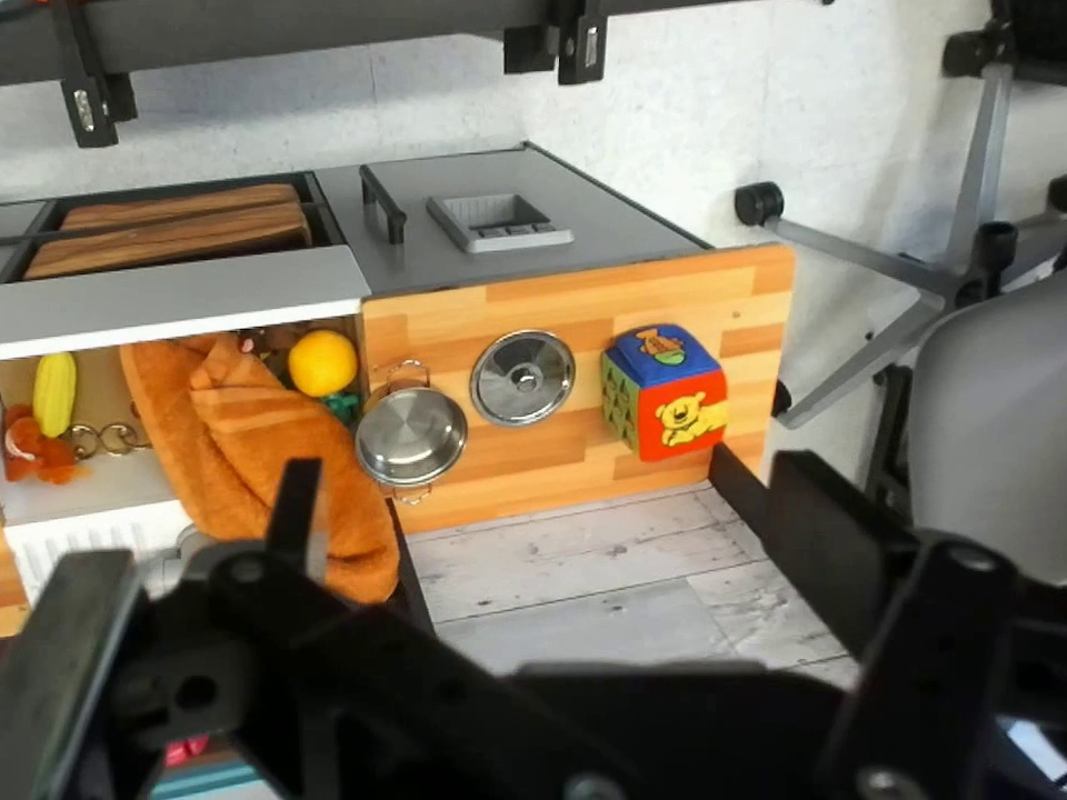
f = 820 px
**Question:** To set a block down between the yellow ball and the lid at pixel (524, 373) in the image, which side of the lid should it go on, left or right?
A: right
B: left
**Answer:** B

**Question:** Would shifting the yellow corn cob to the right, in the camera's view, reduce its clearance from the lid?
A: yes
B: no
**Answer:** A

**Question:** To nest the orange toy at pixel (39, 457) onto the yellow ball, which horizontal direction must the orange toy move as the camera sees it: right or left?
A: left
B: right
**Answer:** B

**Question:** Want the orange toy closer to the image centre? Push it from which side, right or left?
A: left
B: right
**Answer:** A

